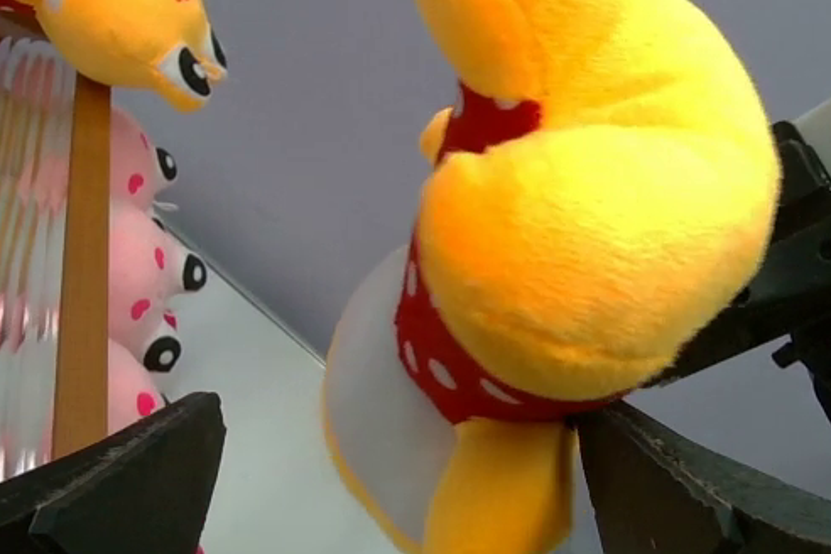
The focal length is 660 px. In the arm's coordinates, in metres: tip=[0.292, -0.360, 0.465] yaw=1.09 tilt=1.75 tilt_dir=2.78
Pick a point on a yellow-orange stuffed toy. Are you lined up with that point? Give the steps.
Yellow-orange stuffed toy: at (598, 201)
Going straight down, the gripper lands at: (399, 402)
Offset right in the image ≈ -0.010 m (as if seen from straight overhead; perspective puts the point's pixel right of the landing spot)
Offset up in the image ≈ -0.026 m (as if seen from straight overhead; perspective puts the point's pixel above the landing spot)
Image right, in the arm's axes = (cos(yaw), sin(yaw)) = (cos(1.09), sin(1.09)) = (0.462, 0.887)
Image up, in the arm's axes = (-sin(yaw), cos(yaw)) = (-0.887, 0.462)
Move = offset right × image right + offset up × image up = -0.010 × (0.462, 0.887) + (-0.026) × (-0.887, 0.462) = (0.018, -0.021) m
Target = tip + move = (0.292, -0.360) + (0.018, -0.021) = (0.310, -0.381) m
Distance to move = √(0.018² + (-0.021)²) = 0.028 m
Lined up (within 0.02 m)? 0.028 ≥ 0.02, so no
